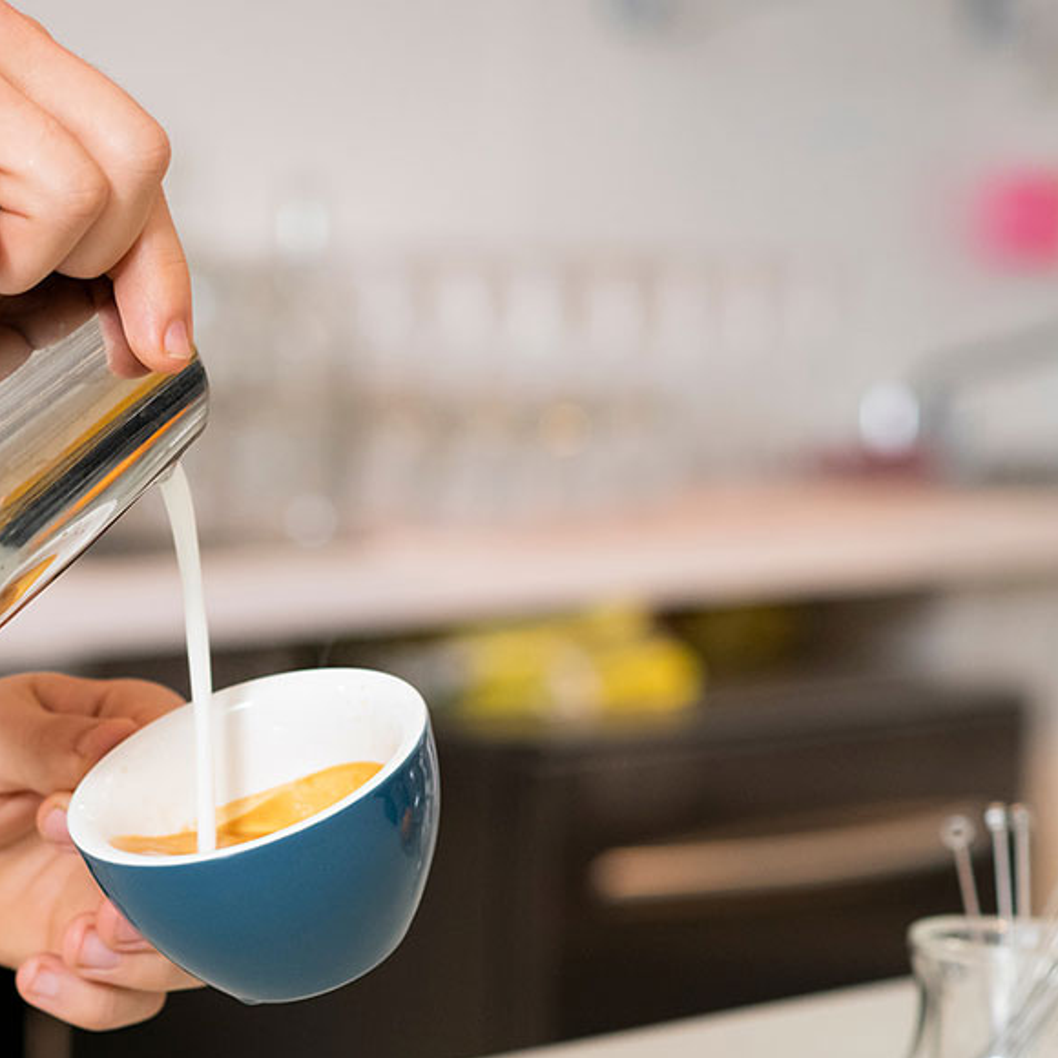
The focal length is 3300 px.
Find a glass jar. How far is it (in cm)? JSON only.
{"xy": [1011, 1047], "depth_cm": 91.7}
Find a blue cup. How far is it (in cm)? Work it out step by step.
Pixel: (290, 871)
Endpoints: (110, 898), (435, 767)
Size in pixels = sqrt((435 - 110)^2 + (898 - 767)^2) = 350 px
Real size: about 8.4 cm
Depth = focal length * real size / size in pixels = 3300 * 8.4 / 350 = 79.2 cm
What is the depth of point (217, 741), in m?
0.850
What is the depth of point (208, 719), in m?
0.833
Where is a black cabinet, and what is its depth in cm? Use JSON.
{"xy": [487, 942], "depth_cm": 185.9}
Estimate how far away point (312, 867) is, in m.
0.773
